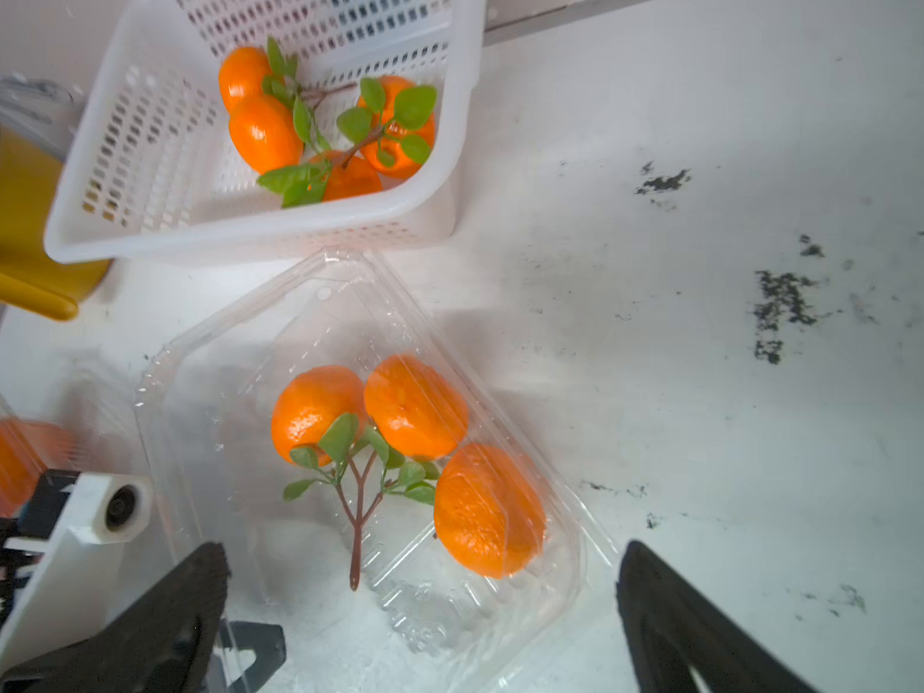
Input: If you numbered the larger orange @ (489, 515) and the smaller orange @ (243, 73) from right to left, which would get number 1: the smaller orange @ (243, 73) or the larger orange @ (489, 515)?
Output: The larger orange.
Input: Splitting the image with a vertical line between the larger orange @ (489, 515) and the smaller orange @ (243, 73), is the larger orange @ (489, 515) in the left or right part?
Output: Right.
Input: If a torch held at the camera lights two identical objects, which ends up lit more weakly, the larger orange @ (489, 515) or the smaller orange @ (243, 73)?
Output: The smaller orange.
Input: If the image is read out row by row starting from the top, is the larger orange @ (489, 515) reached before the smaller orange @ (243, 73)?
Output: No.
